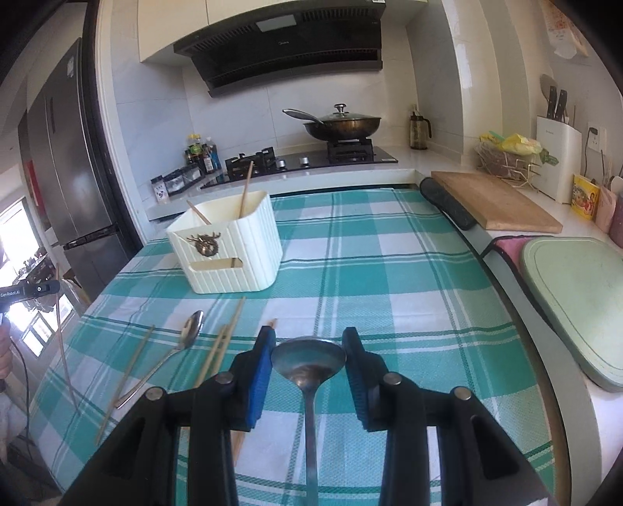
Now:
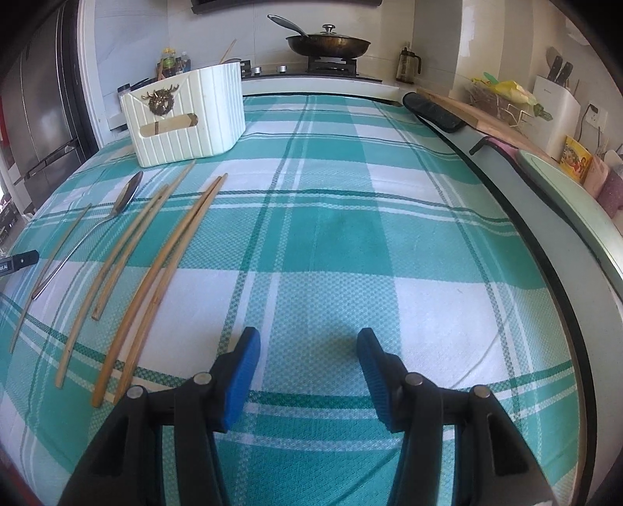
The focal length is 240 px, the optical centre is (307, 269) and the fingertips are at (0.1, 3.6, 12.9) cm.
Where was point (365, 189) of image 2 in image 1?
[388, 330]
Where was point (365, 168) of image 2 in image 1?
[388, 302]
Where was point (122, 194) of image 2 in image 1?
[187, 328]
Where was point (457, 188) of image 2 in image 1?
[467, 302]
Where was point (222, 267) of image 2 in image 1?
[286, 410]
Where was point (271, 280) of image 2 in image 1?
[321, 420]
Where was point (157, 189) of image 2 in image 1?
[218, 327]
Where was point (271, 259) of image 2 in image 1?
[320, 404]
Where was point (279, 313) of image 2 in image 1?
[326, 441]
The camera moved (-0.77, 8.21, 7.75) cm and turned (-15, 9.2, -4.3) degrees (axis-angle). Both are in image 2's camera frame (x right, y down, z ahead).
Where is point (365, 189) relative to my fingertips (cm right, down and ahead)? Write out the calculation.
Same point in image 1: (388, 330)
Lens distortion: too large to triangulate
Depth by eye ≈ 22.0 cm
Right of the camera ≈ 5.7 cm
Down from the camera ≈ -7.8 cm
From the fingertips = (right, down, depth) - fingertips = (5.7, -7.8, 22.0) - (0.1, 3.6, 12.9) = (5.6, -11.4, 9.1) cm
Between the fingers? no
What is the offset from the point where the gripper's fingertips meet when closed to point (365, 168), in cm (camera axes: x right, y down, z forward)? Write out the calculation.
Same point in image 1: (388, 302)
Lens distortion: too large to triangulate
Depth by eye ≈ 24.9 cm
Right of the camera ≈ 6.6 cm
Down from the camera ≈ -11.4 cm
From the fingertips = (right, down, depth) - fingertips = (6.6, -11.4, 24.9) - (0.1, 3.6, 12.9) = (6.5, -15.0, 12.0) cm
Between the fingers? no
